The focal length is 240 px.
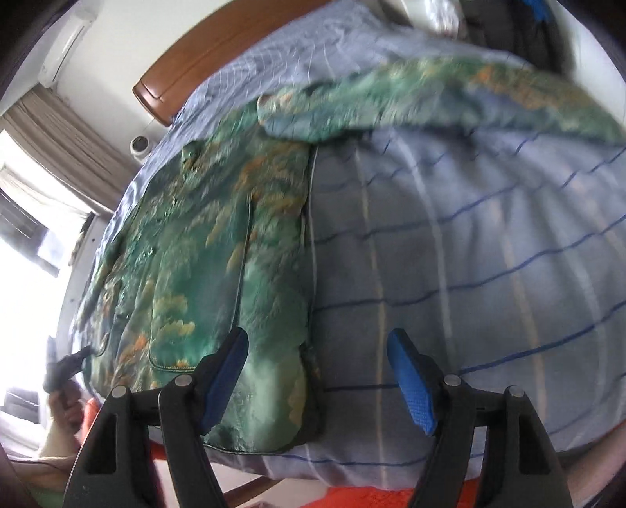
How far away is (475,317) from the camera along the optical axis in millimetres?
110

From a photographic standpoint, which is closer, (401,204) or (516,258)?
(516,258)

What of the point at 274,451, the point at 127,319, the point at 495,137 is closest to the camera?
the point at 274,451

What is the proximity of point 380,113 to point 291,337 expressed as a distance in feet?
0.789

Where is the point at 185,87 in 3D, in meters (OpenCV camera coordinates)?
(-1.026, -1.421, 1.283)

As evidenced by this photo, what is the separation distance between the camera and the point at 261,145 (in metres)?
0.264

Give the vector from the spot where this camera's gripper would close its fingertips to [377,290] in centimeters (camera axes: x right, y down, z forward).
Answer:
(3.8, -2.3, 2.0)

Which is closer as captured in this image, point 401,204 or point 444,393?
point 444,393

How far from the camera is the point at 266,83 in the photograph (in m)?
0.627

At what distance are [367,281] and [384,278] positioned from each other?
11mm

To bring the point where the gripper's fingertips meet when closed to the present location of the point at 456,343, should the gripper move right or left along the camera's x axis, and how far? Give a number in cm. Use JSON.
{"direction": "right", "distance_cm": 7.4}

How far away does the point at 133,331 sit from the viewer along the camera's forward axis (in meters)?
0.208

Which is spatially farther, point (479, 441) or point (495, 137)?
point (495, 137)

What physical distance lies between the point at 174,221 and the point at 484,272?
0.355m

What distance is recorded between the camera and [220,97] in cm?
96.4

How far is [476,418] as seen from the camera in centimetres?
5.4

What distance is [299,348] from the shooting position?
0.121 meters

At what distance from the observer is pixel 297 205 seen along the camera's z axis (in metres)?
0.184

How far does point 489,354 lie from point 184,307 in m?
0.213

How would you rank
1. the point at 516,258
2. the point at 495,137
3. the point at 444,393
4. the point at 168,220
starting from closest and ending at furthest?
the point at 444,393, the point at 516,258, the point at 495,137, the point at 168,220

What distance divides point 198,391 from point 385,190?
18.2 centimetres

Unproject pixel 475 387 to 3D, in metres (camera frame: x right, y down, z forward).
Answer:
(0.081, 0.060, 0.091)

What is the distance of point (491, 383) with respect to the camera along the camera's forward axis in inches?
3.43

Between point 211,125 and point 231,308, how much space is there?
0.731 meters

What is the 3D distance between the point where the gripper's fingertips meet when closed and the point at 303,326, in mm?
9

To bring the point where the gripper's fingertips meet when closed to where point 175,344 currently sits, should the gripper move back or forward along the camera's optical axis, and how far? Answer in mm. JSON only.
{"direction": "forward", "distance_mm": 31}

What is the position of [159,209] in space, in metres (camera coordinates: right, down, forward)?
(-0.316, -0.119, 0.403)
